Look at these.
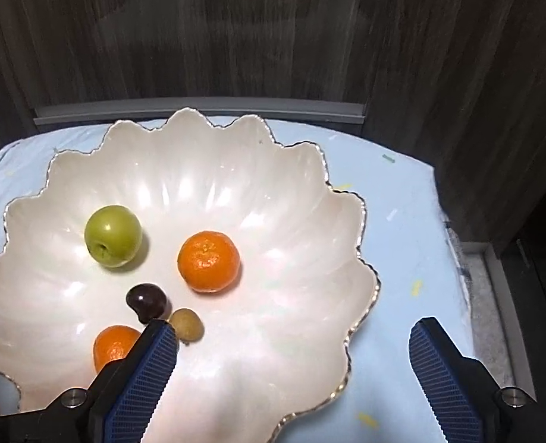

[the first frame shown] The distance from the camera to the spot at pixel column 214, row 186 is 12.6in.
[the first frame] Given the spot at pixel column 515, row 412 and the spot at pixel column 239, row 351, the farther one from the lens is the spot at pixel column 239, row 351.
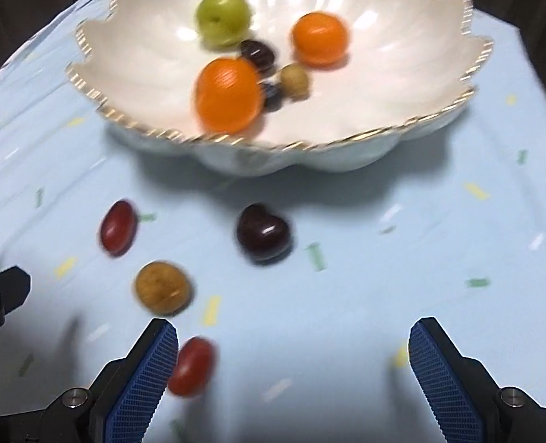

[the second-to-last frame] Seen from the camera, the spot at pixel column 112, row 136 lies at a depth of 11.9in.
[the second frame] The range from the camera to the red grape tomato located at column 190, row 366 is 6.0in.
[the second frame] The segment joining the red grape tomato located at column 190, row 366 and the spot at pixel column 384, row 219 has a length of 5.0in.
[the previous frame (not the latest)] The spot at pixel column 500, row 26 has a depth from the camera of 15.4in.
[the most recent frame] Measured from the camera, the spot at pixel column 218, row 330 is 6.8in away.
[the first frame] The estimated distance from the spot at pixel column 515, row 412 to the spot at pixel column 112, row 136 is 13.2in.
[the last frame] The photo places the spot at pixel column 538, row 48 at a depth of 18.5in.
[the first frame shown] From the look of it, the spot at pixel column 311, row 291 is 10.3in from the camera.
